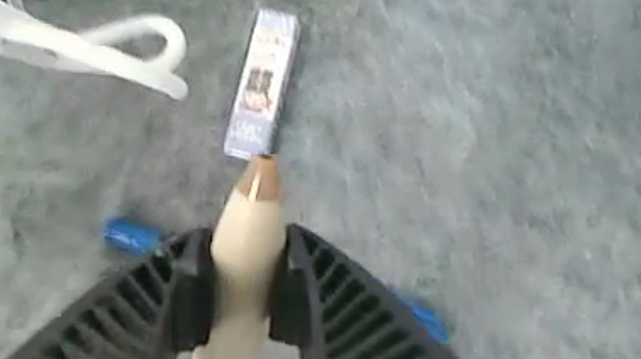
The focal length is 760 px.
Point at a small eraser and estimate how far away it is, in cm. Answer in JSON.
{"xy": [272, 46], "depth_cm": 31.3}
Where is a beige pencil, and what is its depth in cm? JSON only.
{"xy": [250, 232], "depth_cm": 12.5}
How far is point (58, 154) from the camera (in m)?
0.334
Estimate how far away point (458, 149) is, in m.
0.309
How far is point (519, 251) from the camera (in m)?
0.298
